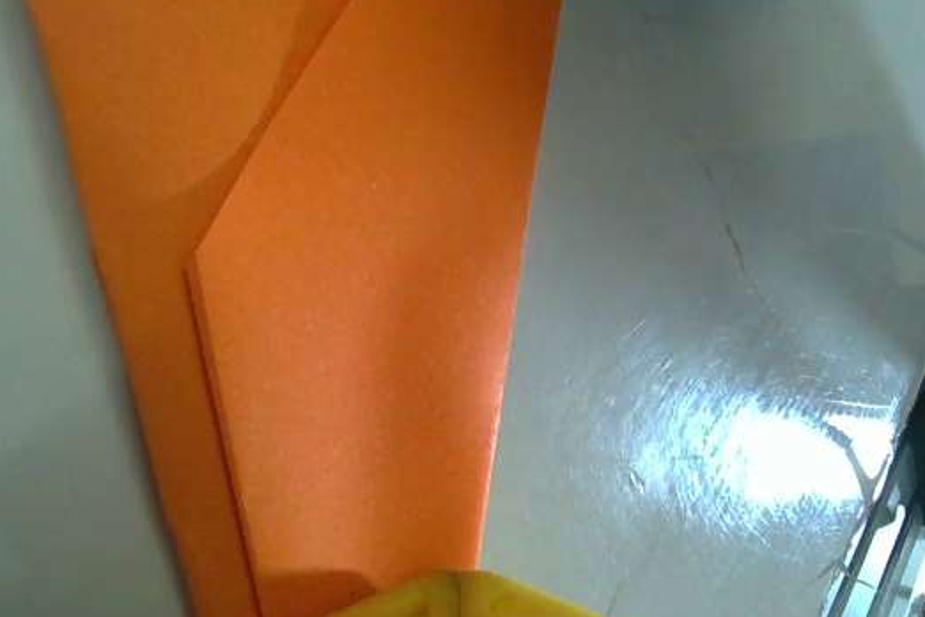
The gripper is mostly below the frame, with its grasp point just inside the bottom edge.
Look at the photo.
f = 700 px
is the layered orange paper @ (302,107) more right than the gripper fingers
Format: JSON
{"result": false}
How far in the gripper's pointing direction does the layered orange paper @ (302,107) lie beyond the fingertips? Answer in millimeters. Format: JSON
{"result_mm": 8}
